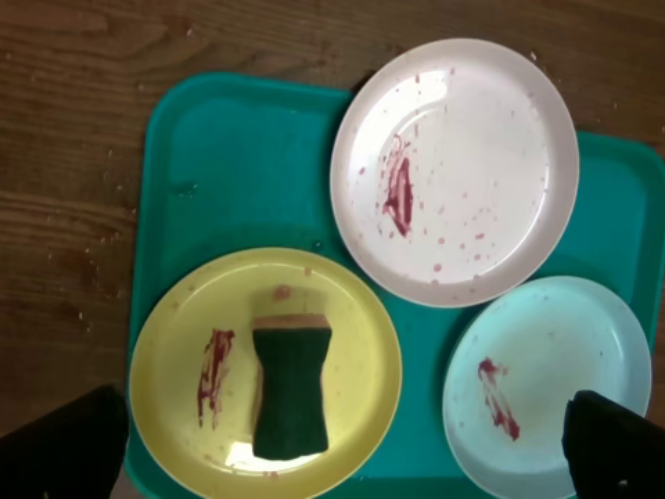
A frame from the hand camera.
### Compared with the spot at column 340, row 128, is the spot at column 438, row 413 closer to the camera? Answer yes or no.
no

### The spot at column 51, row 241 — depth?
Approximately 30.2cm.

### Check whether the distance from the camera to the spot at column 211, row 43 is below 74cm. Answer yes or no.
yes

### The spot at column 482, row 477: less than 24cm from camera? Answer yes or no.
no

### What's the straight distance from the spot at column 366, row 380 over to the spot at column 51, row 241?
Straight line: 23.9cm.

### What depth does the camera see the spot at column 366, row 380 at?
The spot at column 366, row 380 sits about 33.9cm away.

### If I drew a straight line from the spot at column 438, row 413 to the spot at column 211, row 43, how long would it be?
32.3cm or so.

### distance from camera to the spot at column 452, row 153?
Maybe 32.5cm.

